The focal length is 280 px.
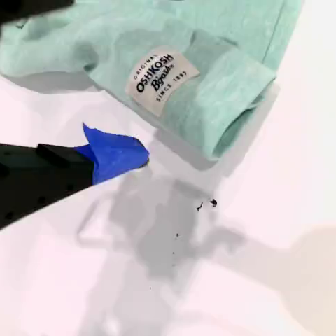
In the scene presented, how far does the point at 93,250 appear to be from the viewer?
15.9cm

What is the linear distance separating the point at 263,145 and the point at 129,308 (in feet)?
0.34

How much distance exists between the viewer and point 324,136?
10.3cm

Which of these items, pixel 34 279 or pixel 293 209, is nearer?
pixel 293 209

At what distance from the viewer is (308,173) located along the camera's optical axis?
0.10 m

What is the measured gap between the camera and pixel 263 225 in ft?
0.36

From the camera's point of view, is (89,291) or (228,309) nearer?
(228,309)

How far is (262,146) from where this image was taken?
0.12 metres

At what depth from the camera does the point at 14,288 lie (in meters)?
0.20

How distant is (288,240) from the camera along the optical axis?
105 mm

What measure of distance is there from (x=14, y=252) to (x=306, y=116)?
8.25 inches

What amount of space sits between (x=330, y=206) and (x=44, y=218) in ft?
0.55

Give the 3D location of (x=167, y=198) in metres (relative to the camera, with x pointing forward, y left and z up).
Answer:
(0.137, 0.000, -0.015)

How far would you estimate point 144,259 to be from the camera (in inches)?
5.50

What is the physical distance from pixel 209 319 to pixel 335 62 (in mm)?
115

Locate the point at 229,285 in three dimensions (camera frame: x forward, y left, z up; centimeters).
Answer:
(11.5, -2.6, -4.9)

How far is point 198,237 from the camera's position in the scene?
126mm

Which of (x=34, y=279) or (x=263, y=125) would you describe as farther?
(x=34, y=279)

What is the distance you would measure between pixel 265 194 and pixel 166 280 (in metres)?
0.06

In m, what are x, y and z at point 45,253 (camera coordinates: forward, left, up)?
(0.181, 0.082, -0.058)
